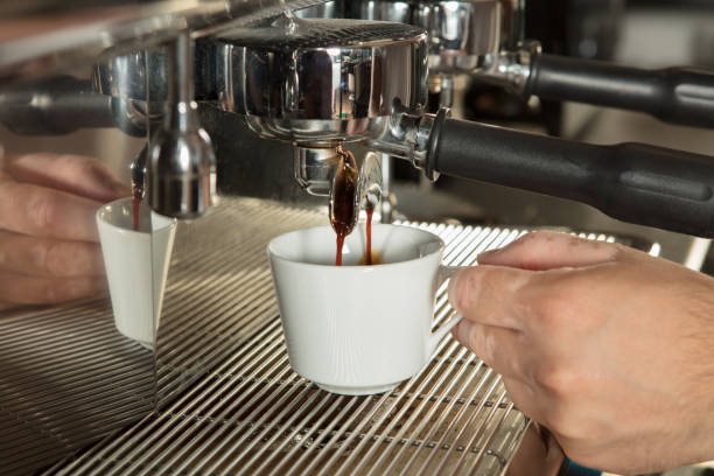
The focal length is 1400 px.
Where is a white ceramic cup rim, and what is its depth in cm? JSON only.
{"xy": [349, 267], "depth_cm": 49.7}
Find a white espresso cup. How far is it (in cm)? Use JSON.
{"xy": [358, 306], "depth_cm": 50.1}
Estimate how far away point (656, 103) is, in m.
0.623
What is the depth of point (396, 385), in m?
0.527
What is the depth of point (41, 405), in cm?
46.9
